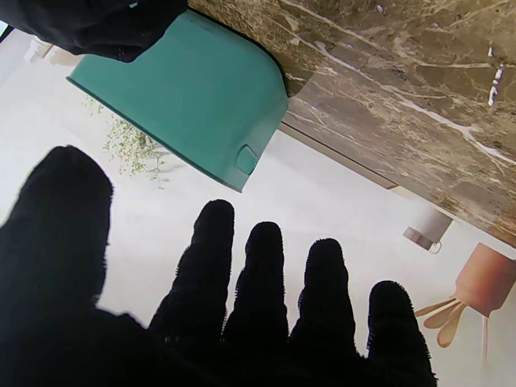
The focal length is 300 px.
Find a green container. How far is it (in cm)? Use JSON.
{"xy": [199, 93], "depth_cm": 32.8}
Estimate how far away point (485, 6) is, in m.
0.147
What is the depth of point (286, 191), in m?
0.627
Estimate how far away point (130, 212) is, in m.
0.718
